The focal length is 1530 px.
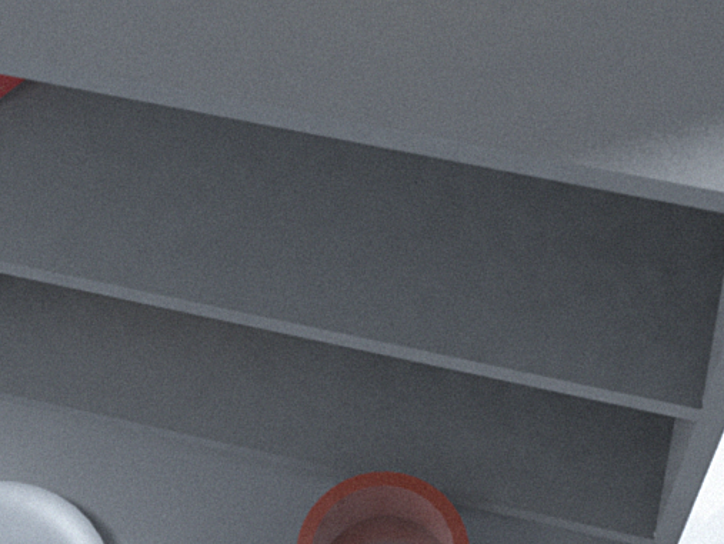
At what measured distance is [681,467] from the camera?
2.447 feet

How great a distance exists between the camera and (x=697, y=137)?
544 millimetres

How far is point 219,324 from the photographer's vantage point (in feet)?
3.018

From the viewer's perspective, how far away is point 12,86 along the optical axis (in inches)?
31.00

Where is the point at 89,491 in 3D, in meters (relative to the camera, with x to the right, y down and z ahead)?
(-0.158, 0.127, 0.887)

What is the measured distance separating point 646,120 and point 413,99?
0.275 feet

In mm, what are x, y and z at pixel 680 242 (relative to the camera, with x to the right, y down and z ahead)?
(151, -14, 728)

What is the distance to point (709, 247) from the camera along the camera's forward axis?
28.56 inches

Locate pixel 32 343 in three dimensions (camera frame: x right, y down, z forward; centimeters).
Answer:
(-19.8, 4.3, 92.0)

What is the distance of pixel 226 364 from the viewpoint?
90.7cm

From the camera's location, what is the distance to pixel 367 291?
0.723 meters

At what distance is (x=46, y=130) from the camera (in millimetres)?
776

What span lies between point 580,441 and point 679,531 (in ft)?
0.266

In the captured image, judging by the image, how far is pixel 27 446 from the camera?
0.902 m
